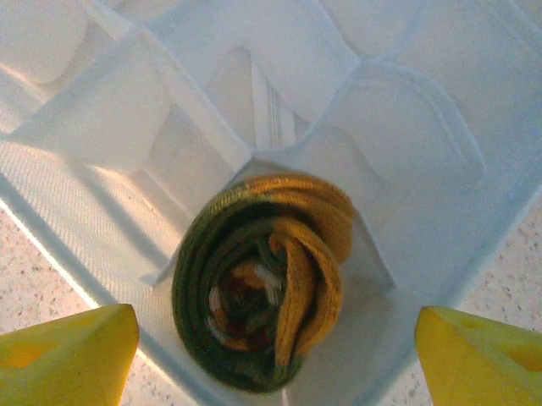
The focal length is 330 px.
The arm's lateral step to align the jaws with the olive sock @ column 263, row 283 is 0.004 m to the left.
